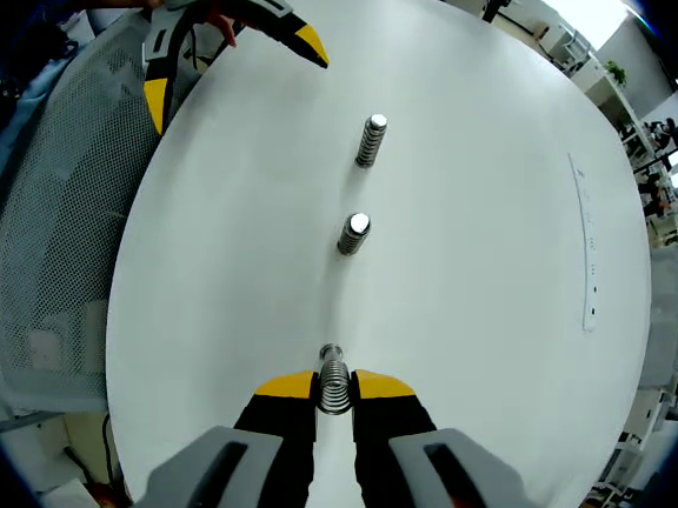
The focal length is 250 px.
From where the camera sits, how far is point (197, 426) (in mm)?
154

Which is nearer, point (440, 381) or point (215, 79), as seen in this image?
point (440, 381)

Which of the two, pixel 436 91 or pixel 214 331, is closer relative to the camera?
pixel 214 331

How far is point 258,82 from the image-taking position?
22.2 cm

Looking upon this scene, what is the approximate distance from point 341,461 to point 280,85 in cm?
37.9

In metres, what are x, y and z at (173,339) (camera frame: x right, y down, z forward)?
(-0.140, 0.072, 0.168)

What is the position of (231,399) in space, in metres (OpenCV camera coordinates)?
(-0.088, 0.119, 0.164)

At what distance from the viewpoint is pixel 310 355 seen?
0.582 ft

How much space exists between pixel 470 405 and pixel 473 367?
40 mm

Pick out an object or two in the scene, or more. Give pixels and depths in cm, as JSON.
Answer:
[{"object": "spring", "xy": [332, 388], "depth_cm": 9.7}]

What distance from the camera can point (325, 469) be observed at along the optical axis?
0.16m

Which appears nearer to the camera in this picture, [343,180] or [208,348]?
[208,348]

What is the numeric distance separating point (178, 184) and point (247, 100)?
4.50 inches

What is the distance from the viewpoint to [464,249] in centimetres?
20.5

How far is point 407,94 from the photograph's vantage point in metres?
0.24

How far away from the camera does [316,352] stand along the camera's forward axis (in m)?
0.18

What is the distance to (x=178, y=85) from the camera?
0.21m
